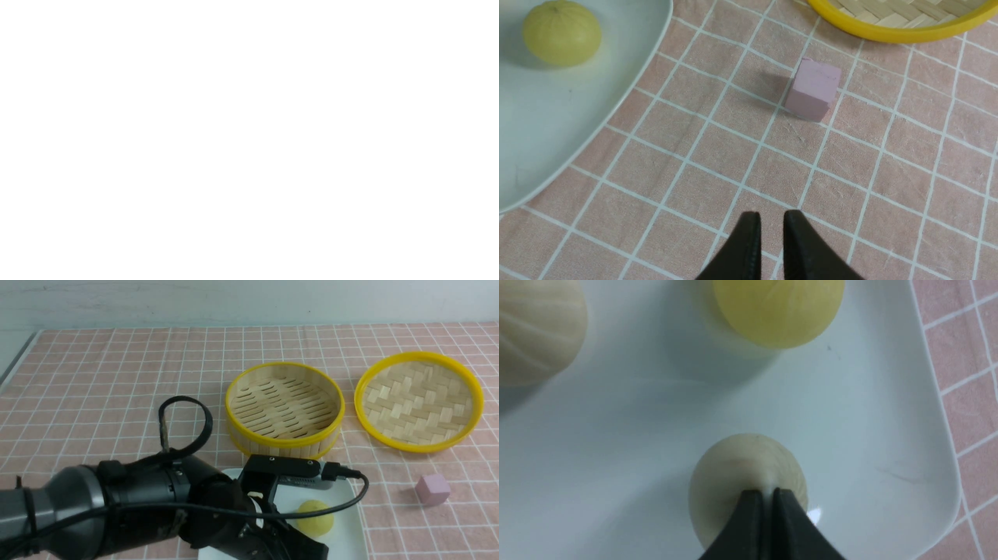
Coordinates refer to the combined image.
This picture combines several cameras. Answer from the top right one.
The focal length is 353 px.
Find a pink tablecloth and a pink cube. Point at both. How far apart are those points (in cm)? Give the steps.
Pink tablecloth: pixel (849, 175), depth ≈ 29.2 cm
Pink cube: pixel (814, 93), depth ≈ 27.8 cm
Offset across the image ≈ 7.3 cm
Depth offset = 29.2 − 27.8 = 1.4 cm
Total distance = √(offset across the image² + depth offset²) = √(7.3² + 1.4²) = 7.4 cm
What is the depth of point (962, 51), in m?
0.36
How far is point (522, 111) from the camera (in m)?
0.28
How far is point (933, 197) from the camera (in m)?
0.29
